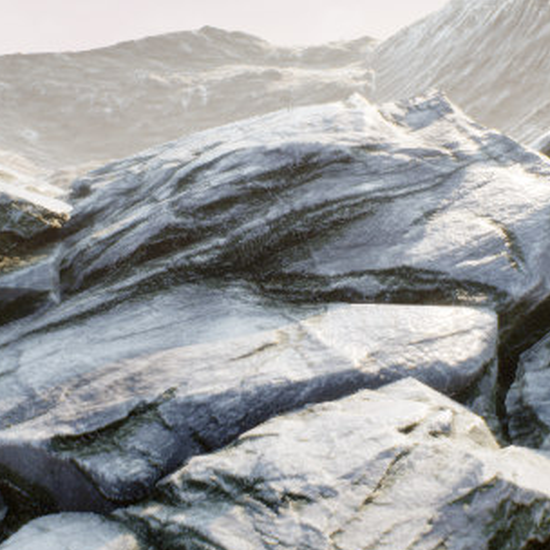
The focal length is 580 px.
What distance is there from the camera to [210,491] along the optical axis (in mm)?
7519

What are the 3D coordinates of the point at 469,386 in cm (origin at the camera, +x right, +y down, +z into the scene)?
(303, 167, 929)

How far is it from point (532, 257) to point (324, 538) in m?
7.37

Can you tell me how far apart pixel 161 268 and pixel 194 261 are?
76 centimetres

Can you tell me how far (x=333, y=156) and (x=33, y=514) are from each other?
1024cm

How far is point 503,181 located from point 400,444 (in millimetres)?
9008

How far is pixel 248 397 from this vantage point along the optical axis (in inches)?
361

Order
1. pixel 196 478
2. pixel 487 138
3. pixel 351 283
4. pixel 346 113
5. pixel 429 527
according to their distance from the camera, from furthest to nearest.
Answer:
pixel 346 113 > pixel 487 138 > pixel 351 283 > pixel 196 478 > pixel 429 527

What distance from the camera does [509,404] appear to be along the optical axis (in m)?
11.2

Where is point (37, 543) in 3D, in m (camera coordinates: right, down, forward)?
(-3.16, 3.50, 8.27)

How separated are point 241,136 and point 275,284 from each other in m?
7.06

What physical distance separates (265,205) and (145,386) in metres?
6.26

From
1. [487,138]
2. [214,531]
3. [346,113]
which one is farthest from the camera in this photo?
[346,113]

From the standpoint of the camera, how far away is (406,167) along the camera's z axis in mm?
14743

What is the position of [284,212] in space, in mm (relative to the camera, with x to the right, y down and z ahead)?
(249, -1565, 13875)

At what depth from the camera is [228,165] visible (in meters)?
15.9

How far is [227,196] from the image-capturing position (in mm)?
14559

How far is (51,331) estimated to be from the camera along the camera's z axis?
13023mm

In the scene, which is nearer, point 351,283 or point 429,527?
point 429,527

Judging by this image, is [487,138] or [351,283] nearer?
[351,283]

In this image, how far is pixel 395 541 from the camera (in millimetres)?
5540

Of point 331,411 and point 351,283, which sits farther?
point 351,283

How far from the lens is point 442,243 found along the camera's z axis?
12256 mm
